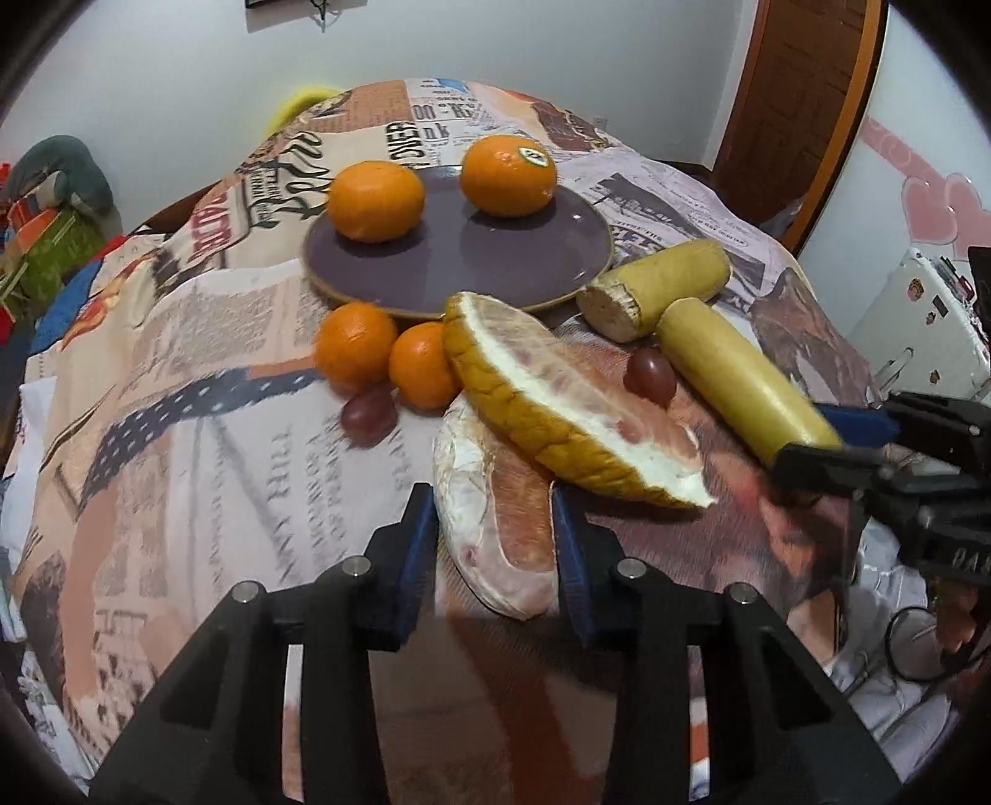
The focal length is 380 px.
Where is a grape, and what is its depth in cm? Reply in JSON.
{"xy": [370, 415], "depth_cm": 13.8}
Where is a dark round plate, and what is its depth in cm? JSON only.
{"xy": [534, 261], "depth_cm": 21.6}
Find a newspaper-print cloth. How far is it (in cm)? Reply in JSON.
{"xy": [201, 465], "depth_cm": 12.2}
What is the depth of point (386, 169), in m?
0.197
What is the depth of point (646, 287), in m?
0.163
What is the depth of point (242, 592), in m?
0.062
